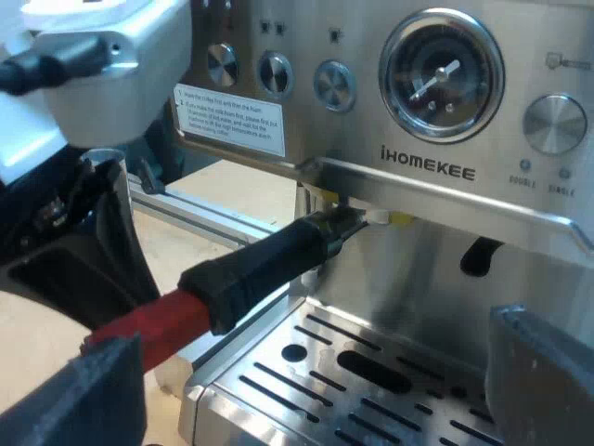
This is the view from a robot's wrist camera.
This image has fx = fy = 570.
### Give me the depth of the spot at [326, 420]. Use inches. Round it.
about 14 inches

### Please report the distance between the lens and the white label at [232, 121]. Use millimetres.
about 273 millimetres

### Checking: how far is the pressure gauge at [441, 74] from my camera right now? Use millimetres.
about 203 millimetres

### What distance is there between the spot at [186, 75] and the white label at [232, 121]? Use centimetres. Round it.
about 3 centimetres

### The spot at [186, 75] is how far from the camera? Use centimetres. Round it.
about 28 centimetres

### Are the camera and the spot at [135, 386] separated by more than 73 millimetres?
yes

